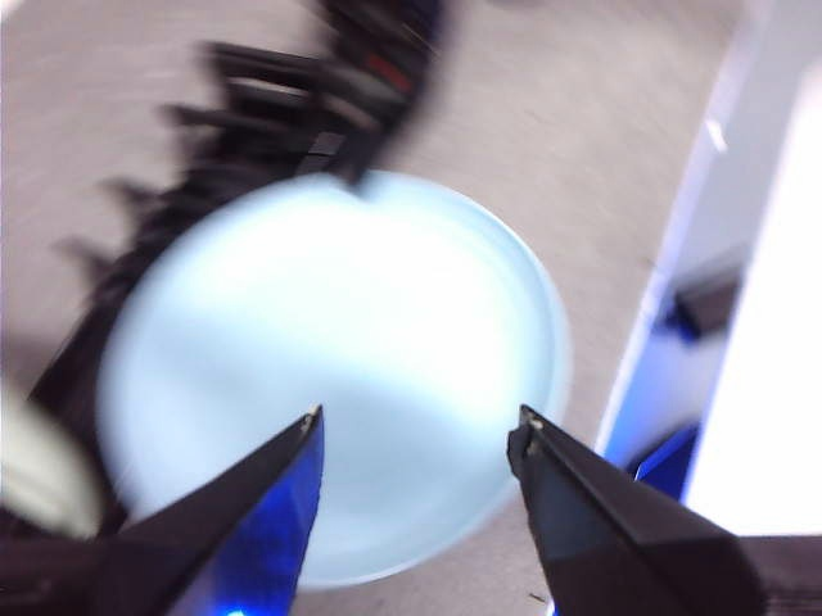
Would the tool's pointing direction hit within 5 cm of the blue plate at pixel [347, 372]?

Nope

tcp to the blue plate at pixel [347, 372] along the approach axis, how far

Roughly 16.5 cm

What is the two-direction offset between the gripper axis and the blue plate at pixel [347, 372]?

3.9 cm left, then 6.5 cm down

